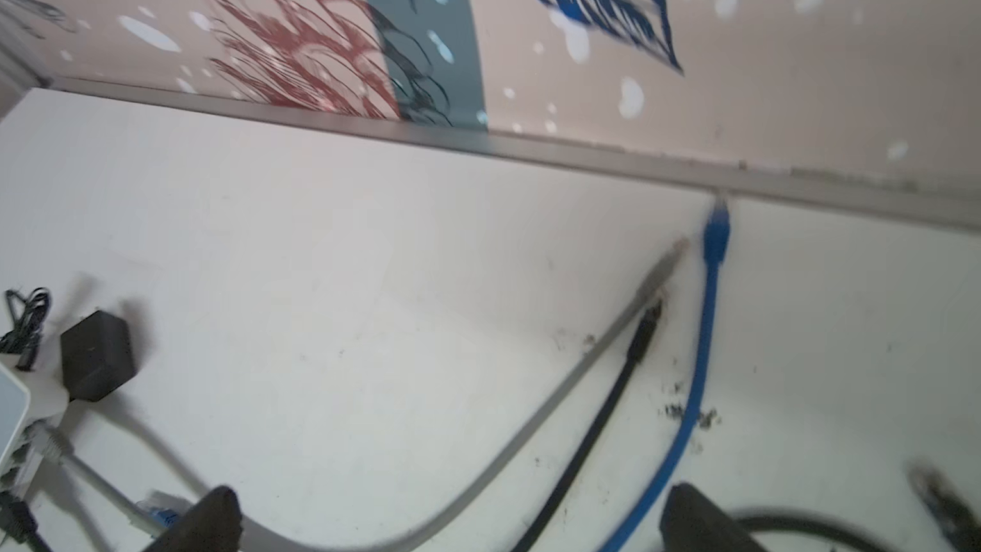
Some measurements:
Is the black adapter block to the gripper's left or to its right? Left.
